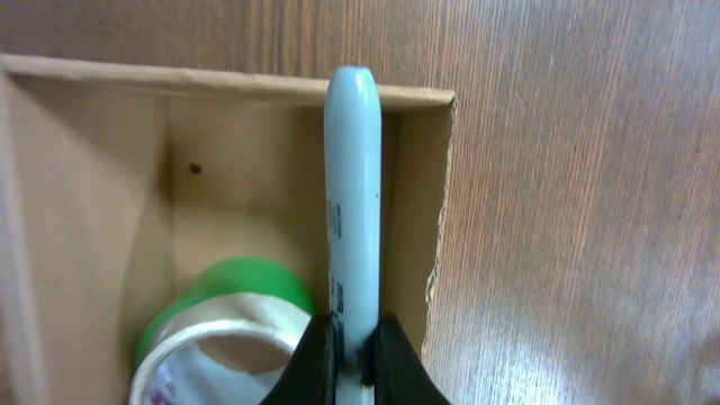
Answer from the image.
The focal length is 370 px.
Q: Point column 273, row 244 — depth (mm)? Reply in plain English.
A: 220mm or so.
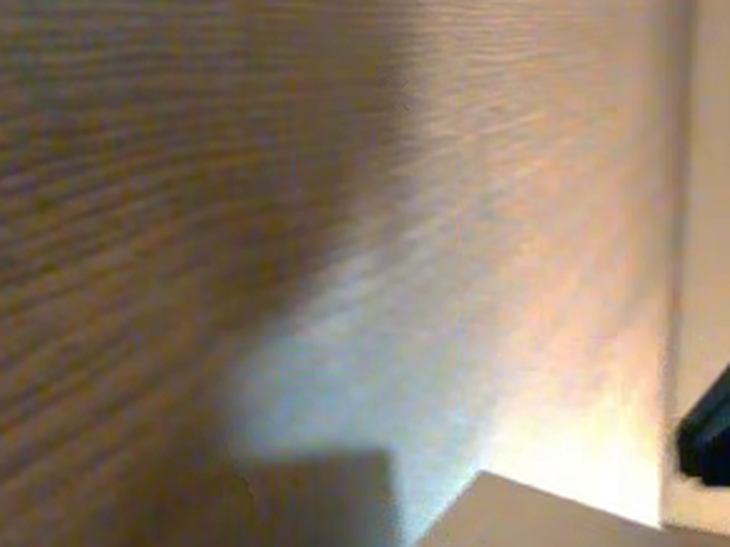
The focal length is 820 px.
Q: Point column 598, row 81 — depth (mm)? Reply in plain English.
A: 449mm or so.
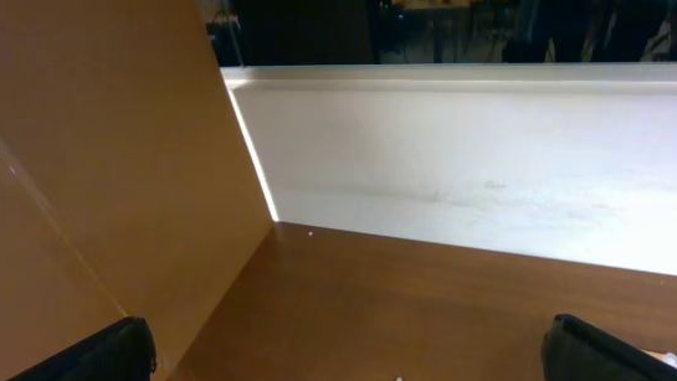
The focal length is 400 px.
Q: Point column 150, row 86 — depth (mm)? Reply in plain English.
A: 661mm or so.
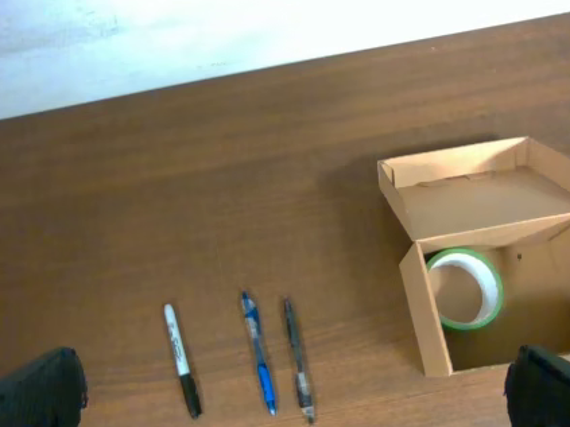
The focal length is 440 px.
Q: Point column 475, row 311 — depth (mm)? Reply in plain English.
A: 508mm or so.
